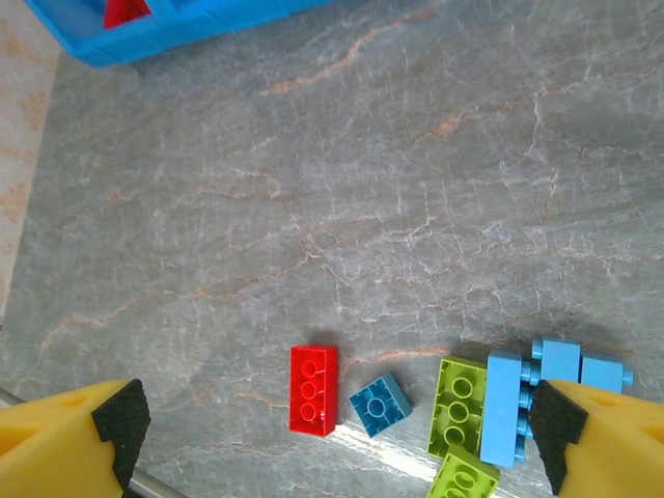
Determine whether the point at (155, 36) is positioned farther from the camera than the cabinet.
This photo doesn't show any cabinet.
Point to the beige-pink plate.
I don't see the beige-pink plate anywhere in the frame.
How much distance separates the camera from the red oblong brick? Measure in mm. Tell me briefly.
Maybe 315 millimetres.
Point to the small darker-blue square brick, then give the depth in mm.
(379, 404), 291 millimetres
